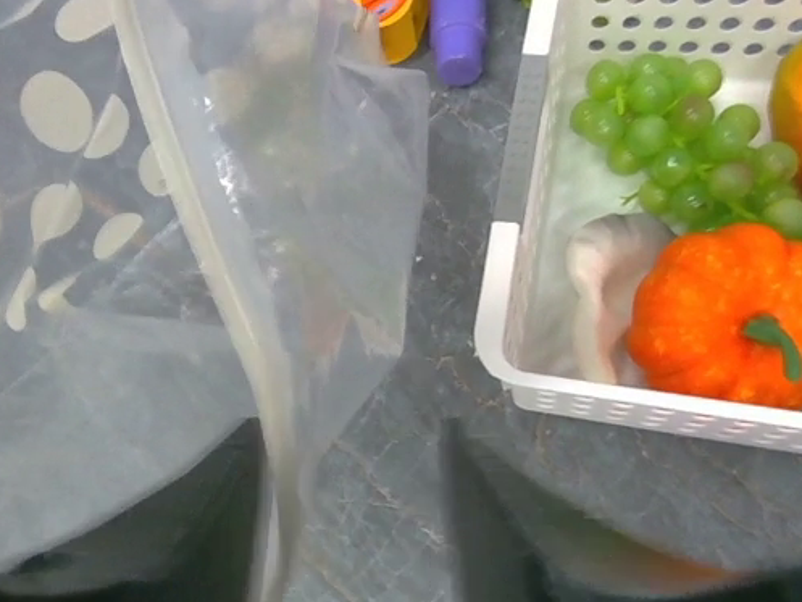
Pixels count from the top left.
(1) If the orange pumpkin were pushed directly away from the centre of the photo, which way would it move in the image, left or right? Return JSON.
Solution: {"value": "right"}
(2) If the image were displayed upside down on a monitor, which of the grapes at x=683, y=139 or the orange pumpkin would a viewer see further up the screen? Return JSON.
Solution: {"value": "the orange pumpkin"}
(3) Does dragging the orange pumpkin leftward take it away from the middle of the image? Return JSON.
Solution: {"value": "no"}
